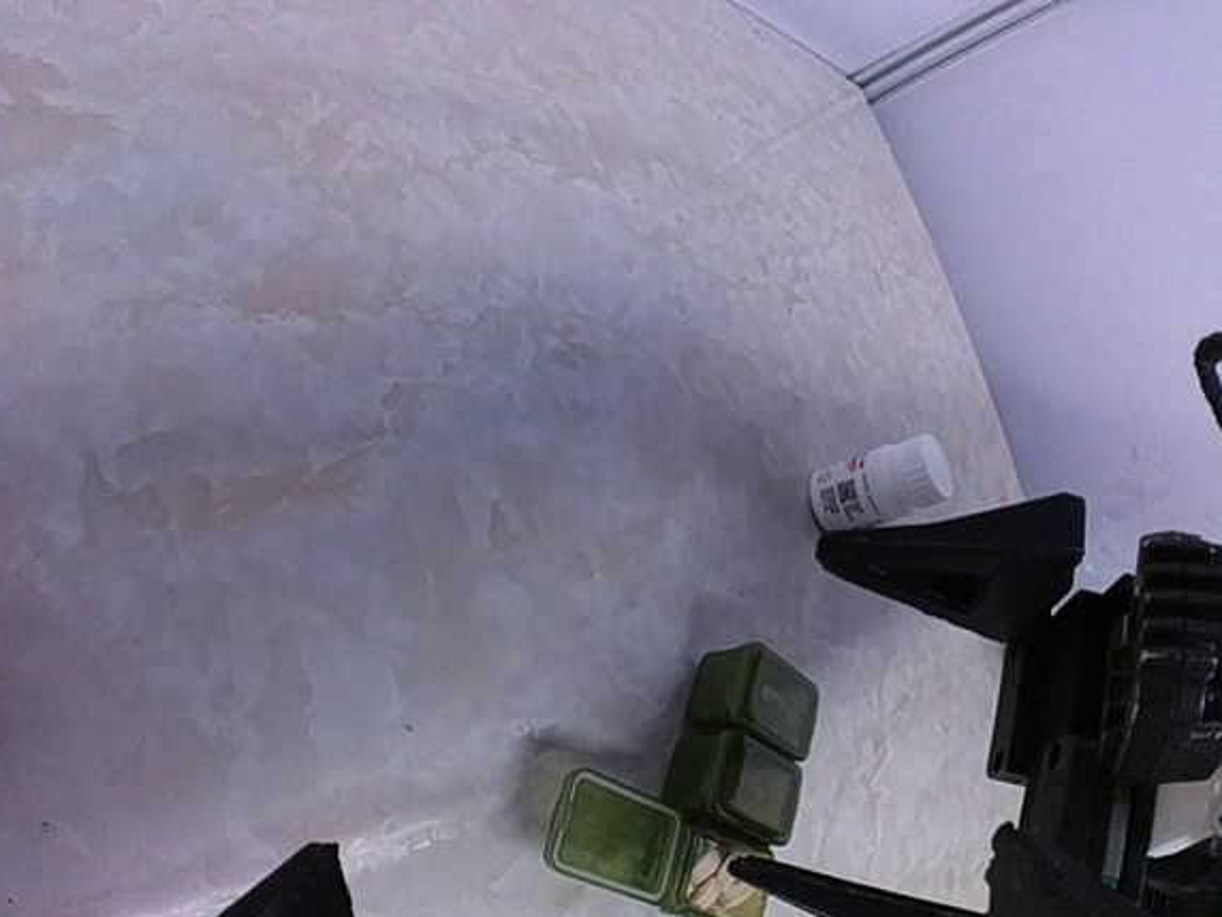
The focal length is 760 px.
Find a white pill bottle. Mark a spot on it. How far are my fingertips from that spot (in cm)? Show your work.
Where the fingertips would meet: at (669, 887), depth: about 9.4 cm
White pill bottle: at (887, 482), depth: about 30.8 cm
Ahead = object depth - fingertip depth = 30.8 - 9.4 = 21.4 cm
Right of the fingertips: about 9.4 cm
Down from the fingertips: about -6.4 cm
Total distance = sqrt(ahead^2 + right^2 + down^2) = sqrt(21.4^2 + 9.4^2 + (-6.4)^2) = 24.2 cm
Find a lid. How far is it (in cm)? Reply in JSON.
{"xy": [612, 838], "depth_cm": 18.6}
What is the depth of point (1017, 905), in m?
0.083
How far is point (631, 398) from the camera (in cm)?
26.5
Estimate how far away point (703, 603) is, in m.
0.264
